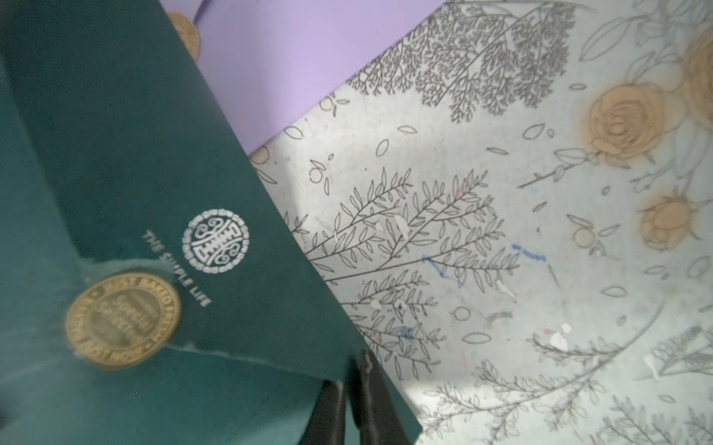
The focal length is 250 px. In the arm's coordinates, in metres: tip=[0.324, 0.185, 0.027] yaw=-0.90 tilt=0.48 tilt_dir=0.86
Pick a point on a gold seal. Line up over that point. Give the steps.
Gold seal: pixel (122, 317)
Spot straight below the gripper: (355, 360)
Gap right in the picture ≈ -0.060 m
Gap up in the picture ≈ 0.026 m
Picture right, in the arm's axes = (cos(yaw), sin(yaw)) = (cos(-0.90), sin(-0.90)) = (0.622, -0.783)
Picture up, in the arm's axes = (-sin(yaw), cos(yaw)) = (0.783, 0.622)
Move = gap right × picture right + gap up × picture up = -0.060 × (0.622, -0.783) + 0.026 × (0.783, 0.622) = (-0.017, 0.063) m
Goal = tip + move = (0.324, 0.185) + (-0.017, 0.063) = (0.307, 0.248) m
Distance to move = √((-0.017)² + 0.063²) = 0.065 m
Lined up before moving (within 0.02 m)? 0.065 ≥ 0.02, so no
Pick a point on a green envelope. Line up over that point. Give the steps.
Green envelope: pixel (122, 156)
Spot straight below the gripper: (355, 360)
Gap right in the picture ≈ -0.074 m
Gap up in the picture ≈ 0.070 m
Picture right, in the arm's axes = (cos(yaw), sin(yaw)) = (cos(-0.90), sin(-0.90)) = (0.622, -0.783)
Picture up, in the arm's axes = (-sin(yaw), cos(yaw)) = (0.783, 0.622)
Move = gap right × picture right + gap up × picture up = -0.074 × (0.622, -0.783) + 0.070 × (0.783, 0.622) = (0.009, 0.101) m
Goal = tip + move = (0.324, 0.185) + (0.009, 0.101) = (0.333, 0.286) m
Distance to move = √(0.009² + 0.101²) = 0.101 m
Lined up before moving (within 0.02 m)? 0.101 ≥ 0.02, so no
